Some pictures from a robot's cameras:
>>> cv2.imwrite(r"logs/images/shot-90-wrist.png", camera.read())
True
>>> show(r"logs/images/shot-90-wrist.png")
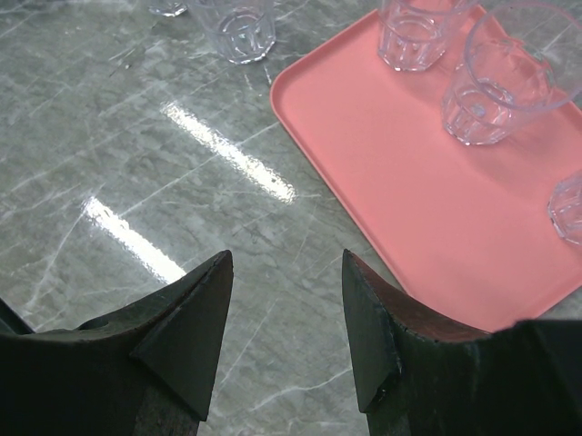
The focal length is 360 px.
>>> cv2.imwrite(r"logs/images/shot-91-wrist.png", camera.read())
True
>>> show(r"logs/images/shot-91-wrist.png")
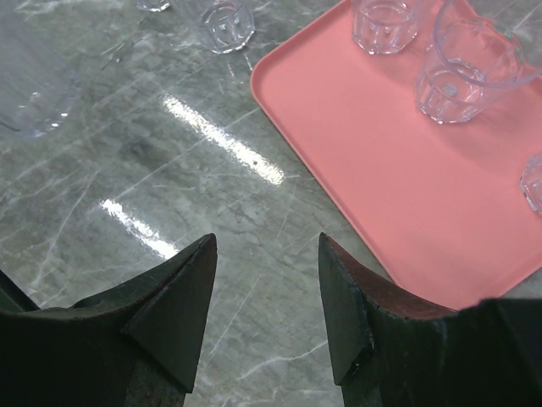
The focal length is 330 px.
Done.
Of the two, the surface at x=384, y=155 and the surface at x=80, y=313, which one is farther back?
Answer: the surface at x=384, y=155
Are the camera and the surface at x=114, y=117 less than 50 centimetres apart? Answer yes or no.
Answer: yes
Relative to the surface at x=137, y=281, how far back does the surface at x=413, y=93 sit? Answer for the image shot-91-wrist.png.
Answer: 23.3 centimetres
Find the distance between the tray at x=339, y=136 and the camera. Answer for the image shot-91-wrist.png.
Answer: 32.6 centimetres
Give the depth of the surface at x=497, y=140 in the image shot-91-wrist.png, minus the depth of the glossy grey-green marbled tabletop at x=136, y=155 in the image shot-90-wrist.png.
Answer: -4.8 centimetres
